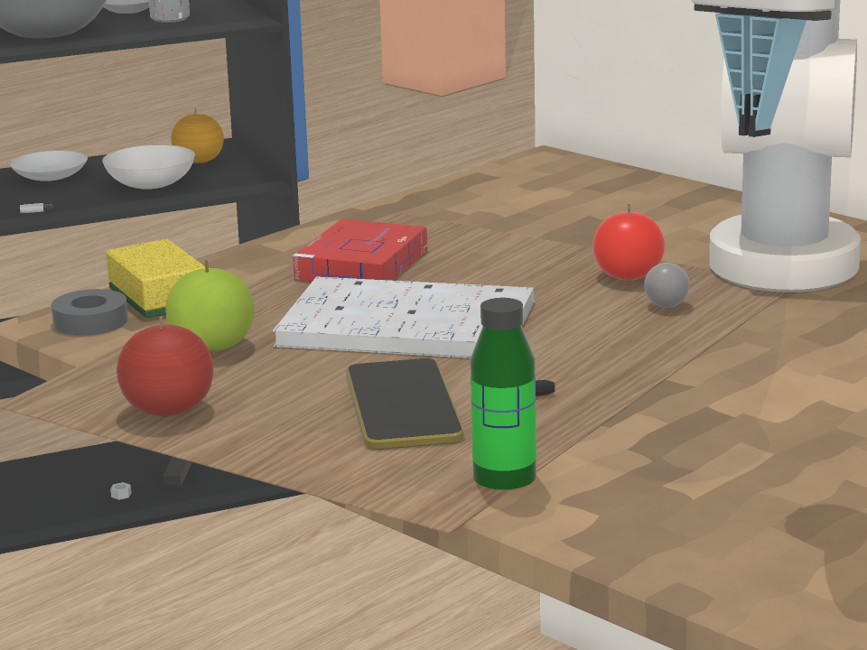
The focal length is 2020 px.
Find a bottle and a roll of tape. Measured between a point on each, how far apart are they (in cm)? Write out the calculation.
Bottle: pixel (503, 399), depth ≈ 143.0 cm
Roll of tape: pixel (89, 311), depth ≈ 177.0 cm
Difference across the image ≈ 35.6 cm
Depth difference = 177.0 - 143.0 = 34.0 cm
Total distance = sqrt(difference across the image^2 + depth difference^2) = sqrt(35.6^2 + 34.0^2) = 49.2 cm
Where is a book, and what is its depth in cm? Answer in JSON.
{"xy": [391, 316], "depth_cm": 174.8}
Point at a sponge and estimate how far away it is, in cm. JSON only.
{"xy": [148, 273], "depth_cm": 180.1}
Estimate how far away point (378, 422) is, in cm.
155.4
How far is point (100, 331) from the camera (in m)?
1.771
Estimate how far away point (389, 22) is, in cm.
502.6
